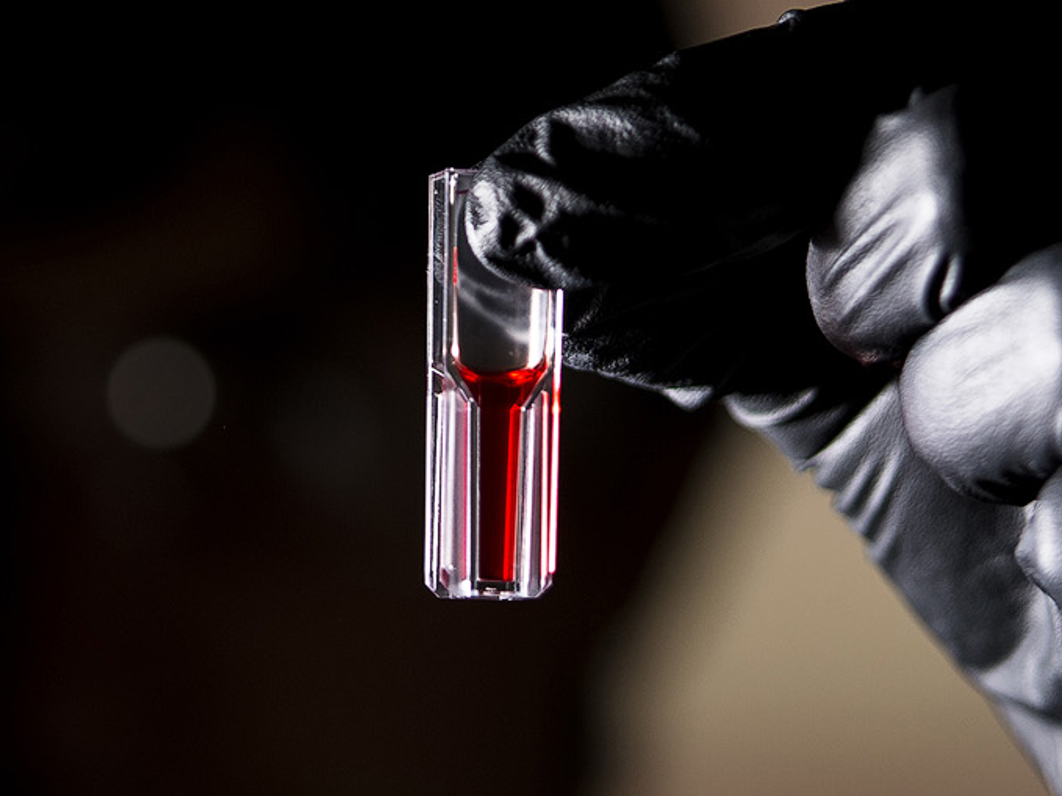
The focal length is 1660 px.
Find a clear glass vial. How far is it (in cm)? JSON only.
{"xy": [490, 416], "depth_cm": 17.0}
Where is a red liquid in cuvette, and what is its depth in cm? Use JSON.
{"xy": [501, 462], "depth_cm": 17.1}
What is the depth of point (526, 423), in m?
0.172
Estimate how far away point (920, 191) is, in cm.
14.8
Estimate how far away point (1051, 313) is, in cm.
14.2
